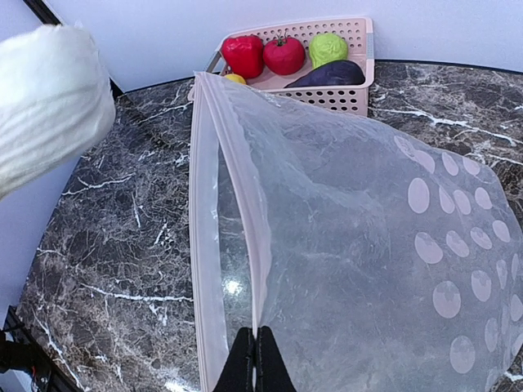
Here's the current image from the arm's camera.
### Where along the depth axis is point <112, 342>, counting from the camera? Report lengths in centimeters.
I'd say 36.3cm.

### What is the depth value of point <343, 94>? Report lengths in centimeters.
Around 34.1cm.

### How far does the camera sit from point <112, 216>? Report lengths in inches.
Its depth is about 19.5in.

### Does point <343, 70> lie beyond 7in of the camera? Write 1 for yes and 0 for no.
1

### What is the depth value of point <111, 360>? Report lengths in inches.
Depth: 13.7in.

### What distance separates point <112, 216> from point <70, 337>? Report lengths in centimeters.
I get 25.3cm.

